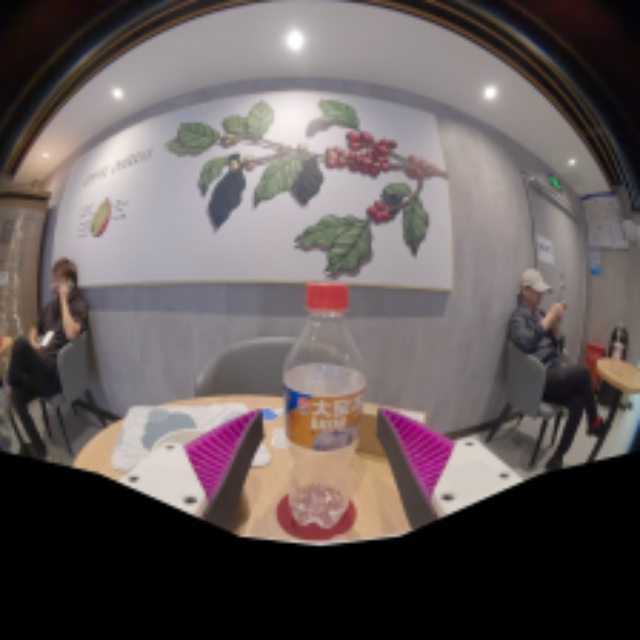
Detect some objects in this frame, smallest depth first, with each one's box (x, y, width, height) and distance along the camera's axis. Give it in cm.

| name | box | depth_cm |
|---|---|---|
| plastic bottle | [283, 283, 83, 246] | 15.8 |
| red round coaster | [277, 494, 80, 46] | 21.4 |
| white cloth | [111, 403, 138, 68] | 32.9 |
| brown cardboard box | [357, 403, 69, 54] | 33.9 |
| gray chair | [194, 337, 103, 60] | 108.0 |
| coffee plant wall picture | [63, 91, 388, 200] | 113.0 |

